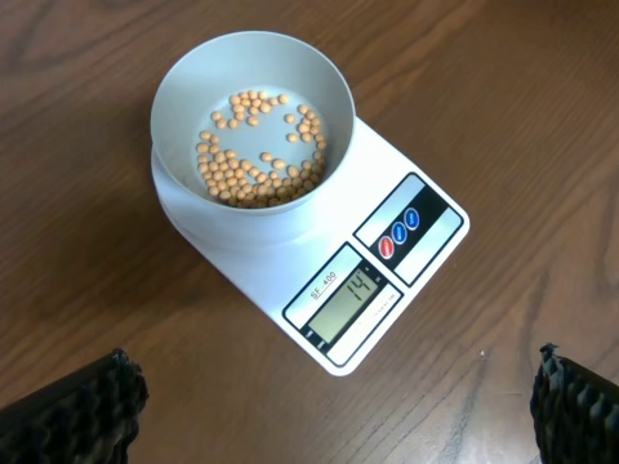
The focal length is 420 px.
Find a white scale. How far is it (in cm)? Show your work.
Location: (332, 262)
Edge pixels: (233, 282), (374, 132)
Size in pixels = √((374 - 233)² + (282 - 132)²) = 206 px
Actual size ≈ 15.1 cm
Depth = focal length × actual size / size in pixels = 420 × 15.1 / 206 = 30.8 cm
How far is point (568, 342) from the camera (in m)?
0.308
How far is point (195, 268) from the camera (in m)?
0.304
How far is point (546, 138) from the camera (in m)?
0.353
